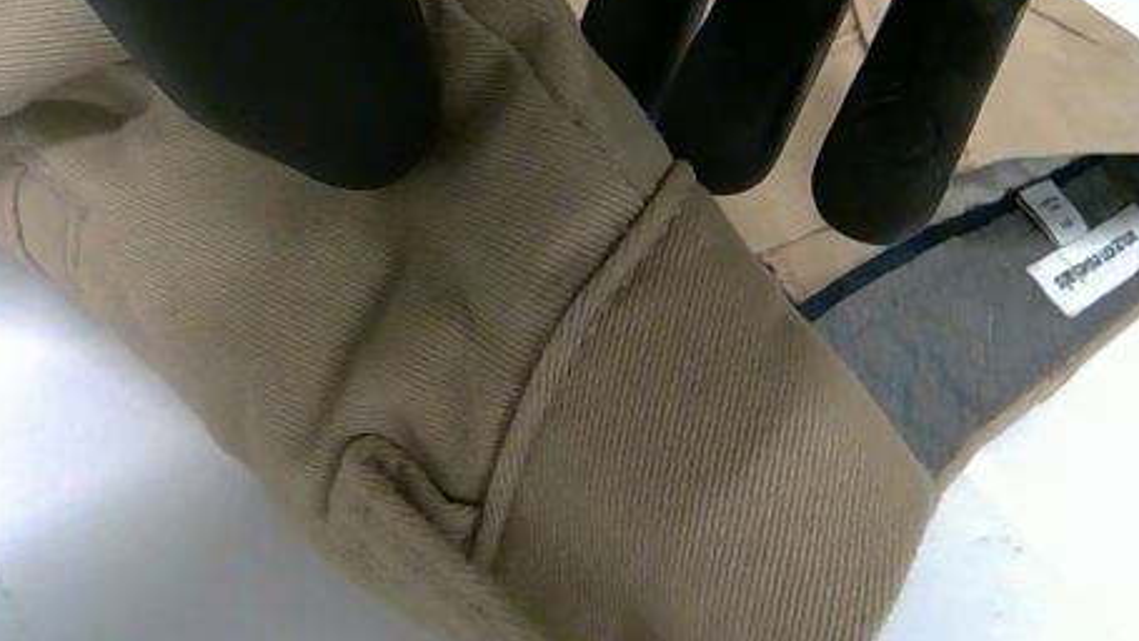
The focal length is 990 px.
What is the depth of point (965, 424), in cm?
21.3
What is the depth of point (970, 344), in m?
0.230
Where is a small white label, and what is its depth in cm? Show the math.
Position in the image: (1122, 246)
Endpoints: (1088, 233), (1122, 285)
Size in the image = √((1122 - 1088)² + (285 - 233)²) = 62 px
Actual size ≈ 1.6 cm
Distance from the camera = focal length × actual size / size in the image = 990 × 1.6 / 62 = 25.5 cm
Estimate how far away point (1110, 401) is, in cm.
24.5
